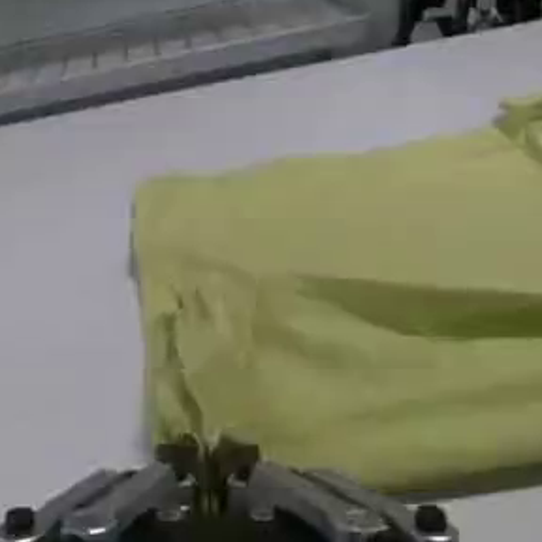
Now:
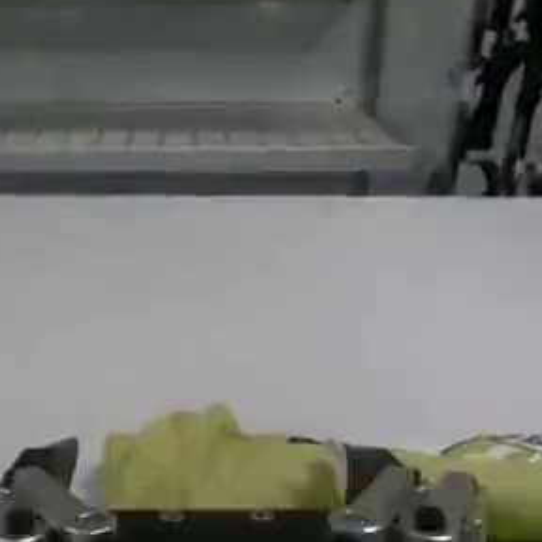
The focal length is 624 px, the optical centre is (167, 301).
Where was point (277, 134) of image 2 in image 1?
[234, 30]
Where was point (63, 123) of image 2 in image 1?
[27, 61]
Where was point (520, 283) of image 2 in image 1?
[459, 106]
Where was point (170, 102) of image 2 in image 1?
[125, 20]
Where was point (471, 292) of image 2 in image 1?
[416, 121]
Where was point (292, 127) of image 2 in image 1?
[248, 20]
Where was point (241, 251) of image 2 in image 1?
[214, 129]
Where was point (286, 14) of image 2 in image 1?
out of view
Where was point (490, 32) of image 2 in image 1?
out of view
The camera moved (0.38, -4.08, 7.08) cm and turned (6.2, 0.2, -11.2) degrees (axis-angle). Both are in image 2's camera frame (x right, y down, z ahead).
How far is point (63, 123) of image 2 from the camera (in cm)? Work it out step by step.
Same point in image 1: (27, 61)
Lens distortion: small
Without the rotation = (27, 61) rotated by (-6.2, -0.2, 11.2) degrees = (71, 114)
Parallax in y = 114 - 123 = -9 px, too small to triangulate
Depth by eye ≈ 119.7 cm
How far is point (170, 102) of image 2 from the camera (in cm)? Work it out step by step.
Same point in image 1: (125, 20)
Lens distortion: small
Without the rotation = (125, 20) rotated by (-6.2, -0.2, 11.2) degrees = (171, 94)
Parallax in y = 94 - 102 = -8 px, too small to triangulate
Depth by eye ≈ 134.3 cm
